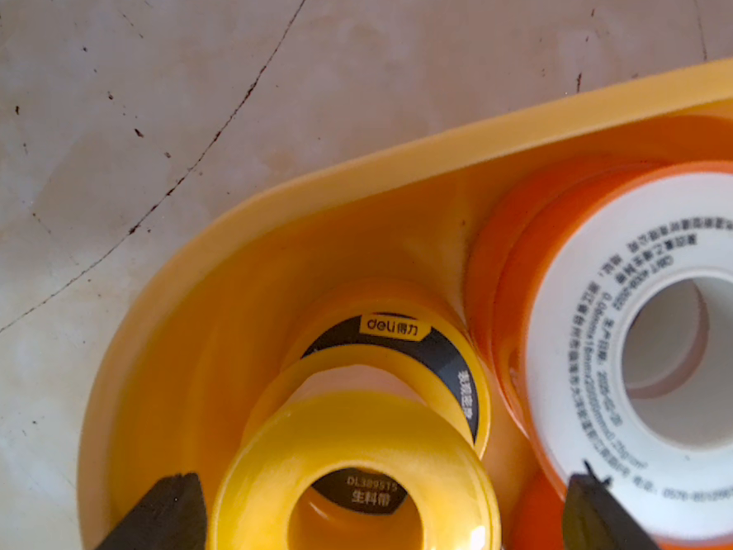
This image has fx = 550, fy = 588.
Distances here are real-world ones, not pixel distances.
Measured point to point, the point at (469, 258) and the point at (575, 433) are 2 inches apart.
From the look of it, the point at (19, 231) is 6 inches from the camera.
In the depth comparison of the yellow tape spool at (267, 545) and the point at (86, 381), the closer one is the yellow tape spool at (267, 545).
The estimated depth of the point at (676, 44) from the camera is 5 inches.
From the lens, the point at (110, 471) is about 3 inches away.
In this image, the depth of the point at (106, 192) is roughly 6 inches.
